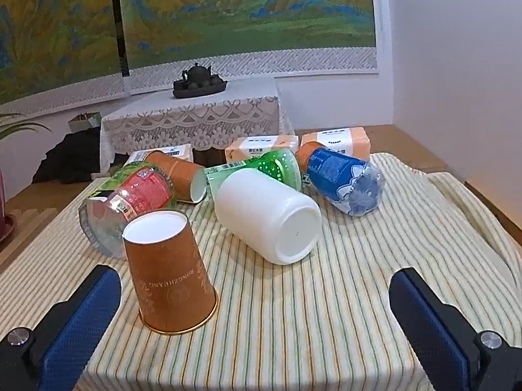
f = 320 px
Which way, left or right in the image, would the white plastic cup at pixel (x=279, y=222) be shoved if the brown cup at pixel (x=174, y=292) were pushed straight into it? Answer in JSON. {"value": "right"}
If I drag the brown cup at pixel (x=174, y=292) straight away from the white plastic cup at pixel (x=279, y=222), which way does it move in the image, left or right? Answer in JSON. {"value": "left"}
